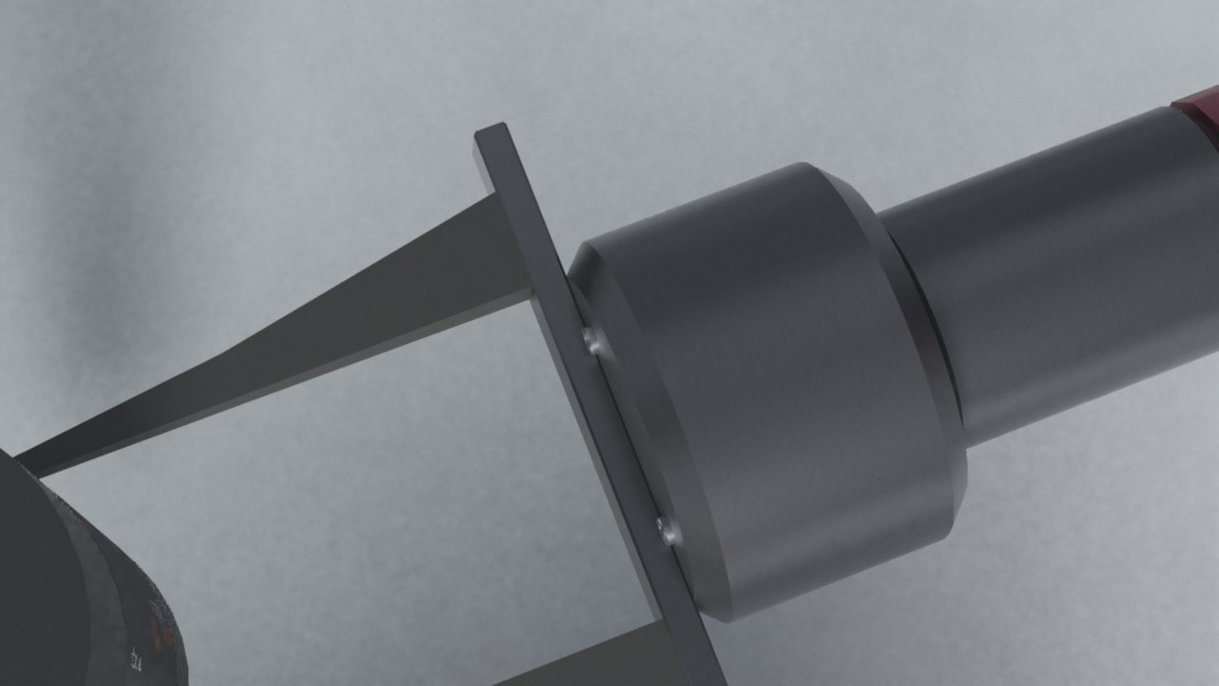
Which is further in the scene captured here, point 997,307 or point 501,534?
point 501,534

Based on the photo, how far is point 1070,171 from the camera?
1.471 ft

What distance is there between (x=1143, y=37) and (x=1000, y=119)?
4.0 cm

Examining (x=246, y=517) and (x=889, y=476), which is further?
(x=246, y=517)

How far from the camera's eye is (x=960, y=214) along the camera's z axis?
44.5 cm

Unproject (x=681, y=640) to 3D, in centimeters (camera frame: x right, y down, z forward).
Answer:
(1.2, 4.9, 43.9)

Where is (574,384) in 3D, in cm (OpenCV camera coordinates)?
(-0.6, 0.7, 44.5)

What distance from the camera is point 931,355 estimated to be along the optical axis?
0.426 m

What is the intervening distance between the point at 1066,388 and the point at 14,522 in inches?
7.58

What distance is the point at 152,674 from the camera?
1.310ft

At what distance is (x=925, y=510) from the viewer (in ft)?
1.426

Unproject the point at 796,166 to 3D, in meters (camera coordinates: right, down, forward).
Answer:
(0.032, -0.030, 0.449)

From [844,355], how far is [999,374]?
0.033 meters

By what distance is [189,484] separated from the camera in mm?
622

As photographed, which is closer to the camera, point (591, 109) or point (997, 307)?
point (997, 307)

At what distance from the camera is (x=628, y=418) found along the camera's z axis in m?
0.439

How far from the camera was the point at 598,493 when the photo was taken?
2.040 ft

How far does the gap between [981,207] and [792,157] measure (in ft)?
0.609

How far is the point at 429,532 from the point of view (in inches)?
24.45

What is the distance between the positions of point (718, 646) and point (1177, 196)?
21.1 cm

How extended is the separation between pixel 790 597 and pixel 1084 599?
0.191 meters
